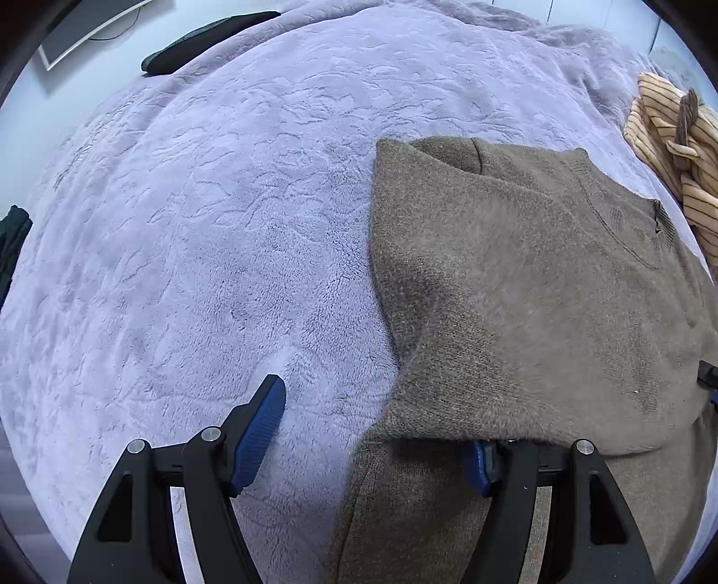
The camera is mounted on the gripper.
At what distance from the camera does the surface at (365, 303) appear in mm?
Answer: Approx. 129 millimeters
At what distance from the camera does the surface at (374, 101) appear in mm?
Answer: Approx. 206 millimeters
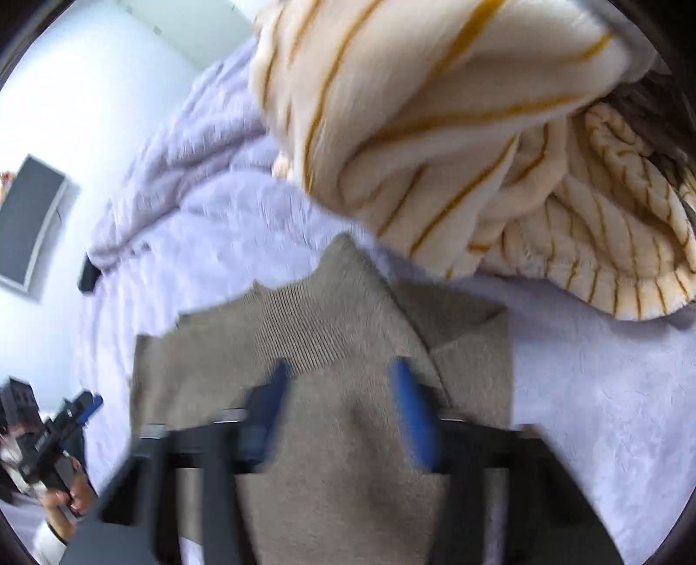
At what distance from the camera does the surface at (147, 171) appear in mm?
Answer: Approx. 361 millimeters
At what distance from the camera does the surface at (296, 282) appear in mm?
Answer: Approx. 229 millimeters
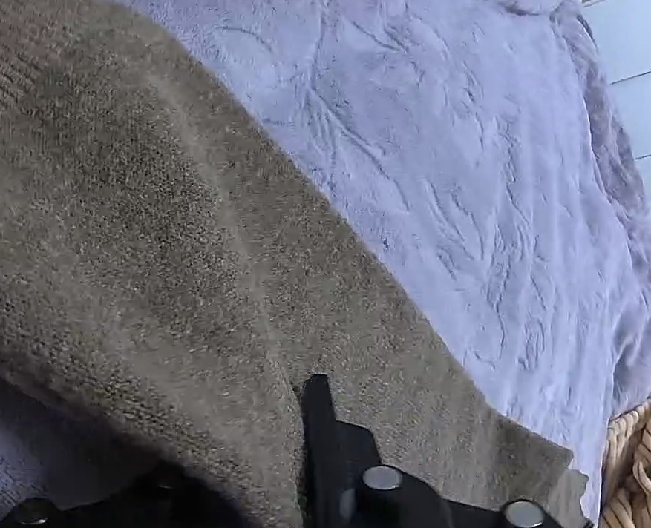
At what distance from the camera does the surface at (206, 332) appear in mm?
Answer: Approx. 81 millimeters
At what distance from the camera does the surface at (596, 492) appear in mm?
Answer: Approx. 473 millimeters
